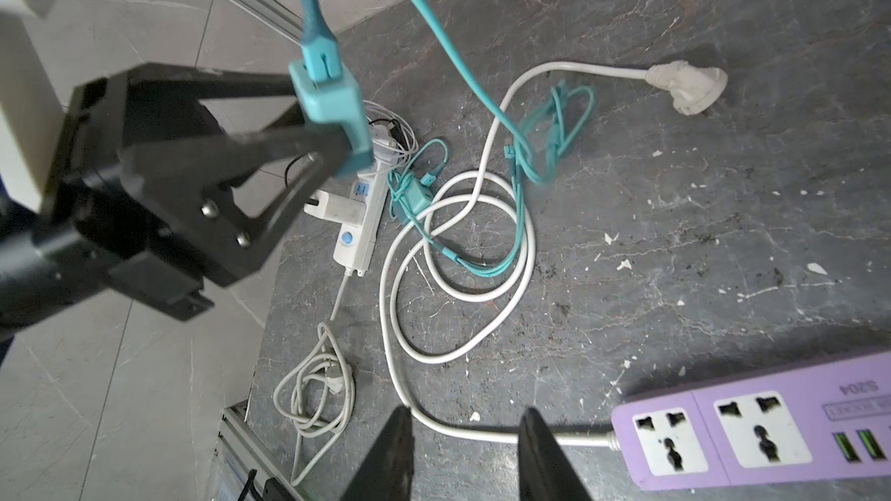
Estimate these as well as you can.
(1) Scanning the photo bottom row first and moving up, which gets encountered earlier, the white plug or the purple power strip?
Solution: The purple power strip.
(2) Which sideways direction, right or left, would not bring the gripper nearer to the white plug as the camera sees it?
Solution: Left.
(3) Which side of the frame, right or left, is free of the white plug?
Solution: Left.
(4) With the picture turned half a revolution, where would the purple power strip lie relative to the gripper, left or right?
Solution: Left.
